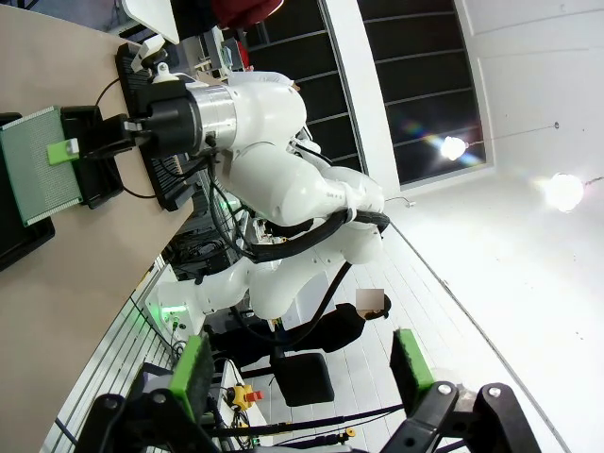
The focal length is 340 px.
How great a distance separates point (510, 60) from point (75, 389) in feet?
16.914

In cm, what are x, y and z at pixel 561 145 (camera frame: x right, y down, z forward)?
(312.9, -103.5, 319.0)

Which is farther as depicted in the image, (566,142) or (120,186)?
(566,142)

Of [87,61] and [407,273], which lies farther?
[407,273]

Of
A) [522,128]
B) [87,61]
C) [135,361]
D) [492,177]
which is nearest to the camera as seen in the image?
[87,61]

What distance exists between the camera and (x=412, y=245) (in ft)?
12.540

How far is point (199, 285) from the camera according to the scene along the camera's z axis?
3.211ft

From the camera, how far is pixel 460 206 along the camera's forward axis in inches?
168.22

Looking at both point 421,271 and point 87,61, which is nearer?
point 87,61

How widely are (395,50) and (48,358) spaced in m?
5.324

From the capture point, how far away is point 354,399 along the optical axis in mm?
2349

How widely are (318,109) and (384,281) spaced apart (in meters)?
2.826

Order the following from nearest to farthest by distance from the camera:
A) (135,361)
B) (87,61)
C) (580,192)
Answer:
(87,61) → (135,361) → (580,192)

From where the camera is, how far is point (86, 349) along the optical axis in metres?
0.433

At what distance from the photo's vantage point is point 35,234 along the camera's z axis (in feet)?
1.246

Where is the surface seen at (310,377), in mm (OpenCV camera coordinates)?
(49, 1009, 2210)

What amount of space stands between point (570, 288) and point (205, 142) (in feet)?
10.527

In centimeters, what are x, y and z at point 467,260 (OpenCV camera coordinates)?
(171.9, 31.1, 326.4)

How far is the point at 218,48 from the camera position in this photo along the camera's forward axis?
96.39 inches

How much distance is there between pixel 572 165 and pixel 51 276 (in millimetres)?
4543

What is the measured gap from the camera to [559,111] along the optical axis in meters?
3.048

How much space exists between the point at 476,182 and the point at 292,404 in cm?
411.4

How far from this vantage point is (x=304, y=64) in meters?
4.649
